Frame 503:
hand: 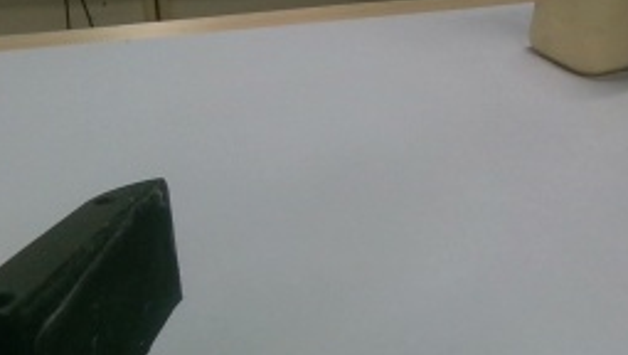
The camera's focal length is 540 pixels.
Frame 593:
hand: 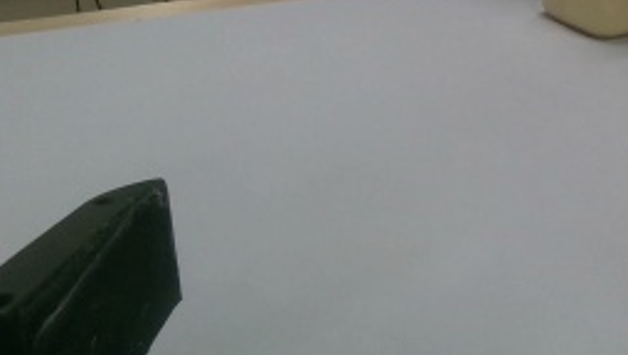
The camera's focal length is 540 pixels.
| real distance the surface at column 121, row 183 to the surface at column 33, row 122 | 81 mm |
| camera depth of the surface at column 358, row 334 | 188 mm |
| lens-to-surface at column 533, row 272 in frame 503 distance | 230 mm |
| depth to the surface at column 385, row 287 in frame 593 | 205 mm |
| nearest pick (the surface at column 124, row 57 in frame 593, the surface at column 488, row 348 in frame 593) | The surface at column 488, row 348 in frame 593 |
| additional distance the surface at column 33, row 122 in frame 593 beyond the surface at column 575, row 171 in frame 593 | 40 mm |
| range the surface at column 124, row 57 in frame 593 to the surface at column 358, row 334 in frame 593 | 263 mm |
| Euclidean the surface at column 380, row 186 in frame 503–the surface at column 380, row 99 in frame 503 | 100 mm |
